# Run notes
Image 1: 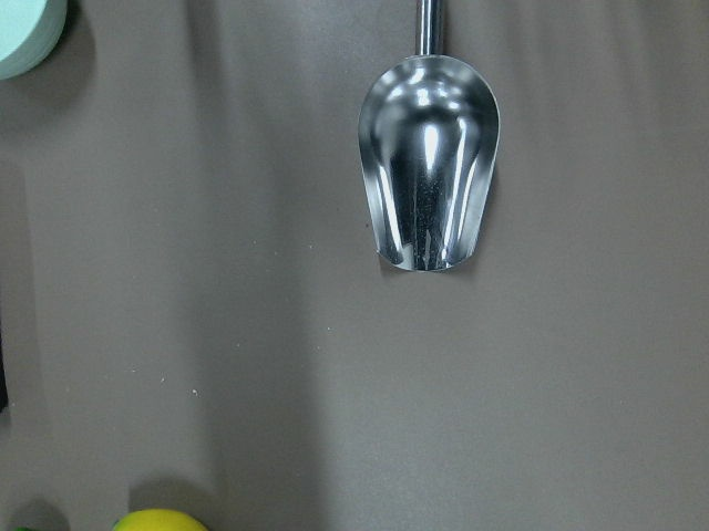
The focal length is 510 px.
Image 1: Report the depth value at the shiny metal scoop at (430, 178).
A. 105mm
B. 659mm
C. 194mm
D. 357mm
D. 357mm
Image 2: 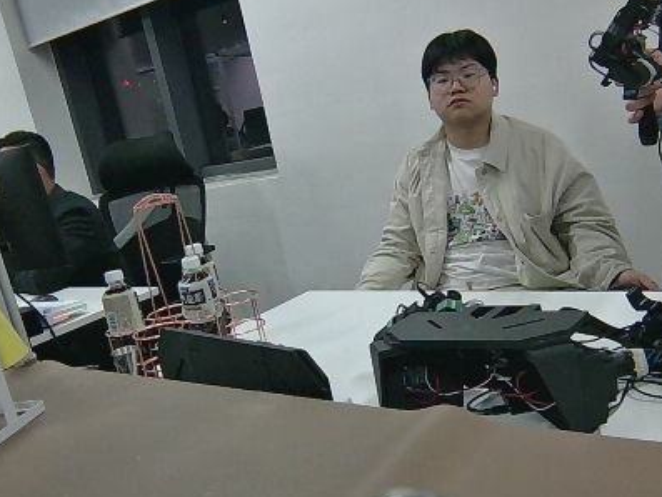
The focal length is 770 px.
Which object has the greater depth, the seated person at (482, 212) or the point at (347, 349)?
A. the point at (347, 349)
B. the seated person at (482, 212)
B. the seated person at (482, 212)
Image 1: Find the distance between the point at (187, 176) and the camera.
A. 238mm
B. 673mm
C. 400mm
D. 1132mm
C. 400mm
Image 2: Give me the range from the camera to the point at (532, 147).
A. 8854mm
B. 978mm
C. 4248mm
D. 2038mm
D. 2038mm
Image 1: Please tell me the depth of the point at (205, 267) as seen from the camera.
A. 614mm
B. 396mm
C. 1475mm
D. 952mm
B. 396mm
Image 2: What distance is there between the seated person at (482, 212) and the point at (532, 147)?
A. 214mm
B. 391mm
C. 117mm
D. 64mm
A. 214mm
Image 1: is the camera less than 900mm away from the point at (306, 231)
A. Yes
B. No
A. Yes
